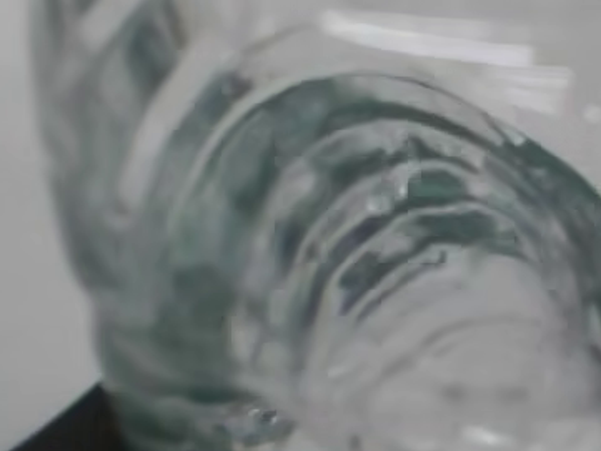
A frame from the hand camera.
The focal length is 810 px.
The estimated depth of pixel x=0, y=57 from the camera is 33.0 cm.
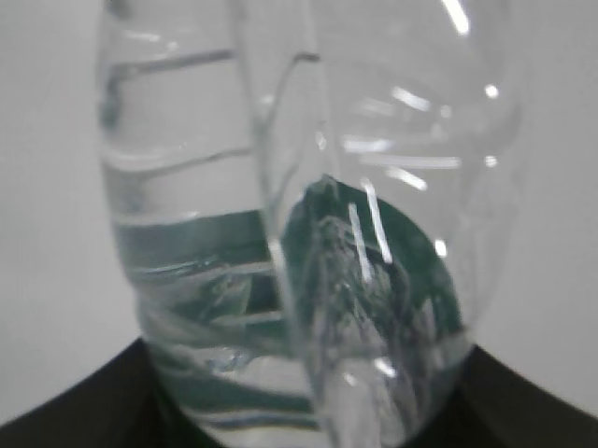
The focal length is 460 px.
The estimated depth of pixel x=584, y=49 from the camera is 26.4 cm.
